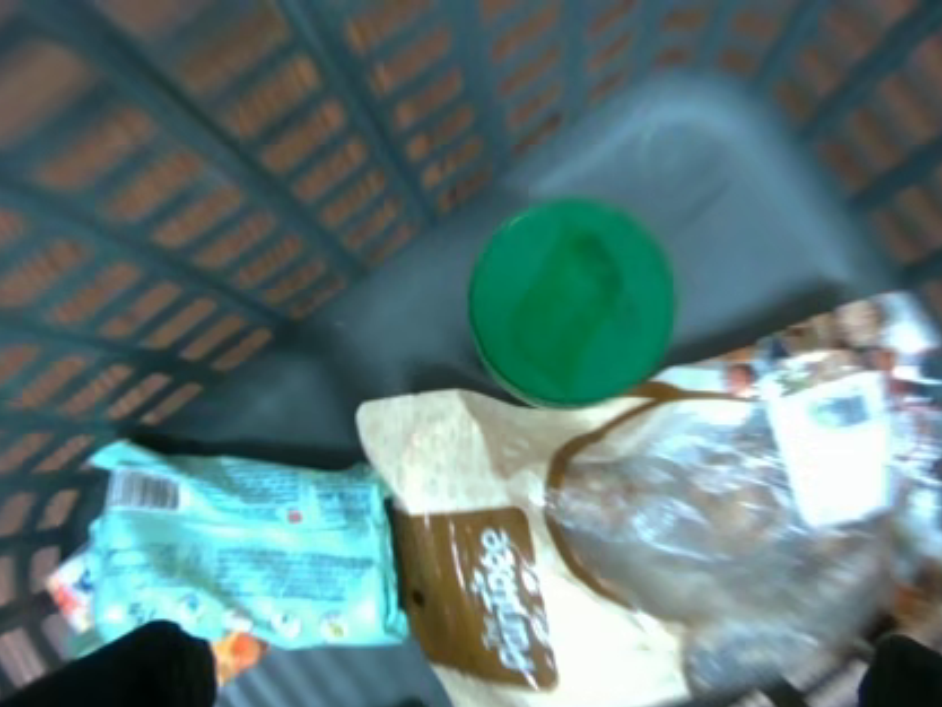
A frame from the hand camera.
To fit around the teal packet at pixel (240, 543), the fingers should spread 64 mm.
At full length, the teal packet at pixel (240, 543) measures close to 111 mm.
